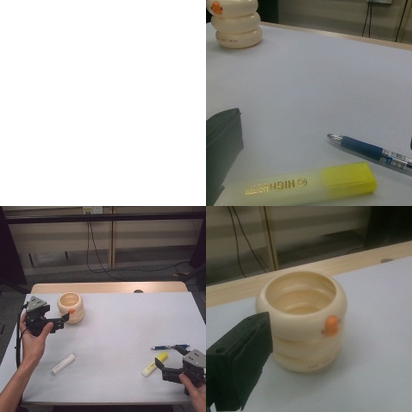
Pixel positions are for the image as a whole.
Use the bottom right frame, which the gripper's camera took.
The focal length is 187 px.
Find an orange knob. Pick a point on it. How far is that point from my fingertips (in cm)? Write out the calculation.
Where the fingertips would meet: at (346, 321), depth ≈ 11.4 cm
Orange knob: at (331, 325), depth ≈ 18.7 cm
Forward = object depth − fingertip depth = 18.7 − 11.4 = 7.3 cm
Right of the fingertips ≈ -0.9 cm
Down from the fingertips ≈ 0.9 cm
Distance = √(forward² + right² + down²) = √(7.3² + (-0.9)² + 0.9²) = 7.4 cm
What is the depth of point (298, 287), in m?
0.248
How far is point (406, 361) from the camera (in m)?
0.261
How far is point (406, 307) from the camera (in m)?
0.344
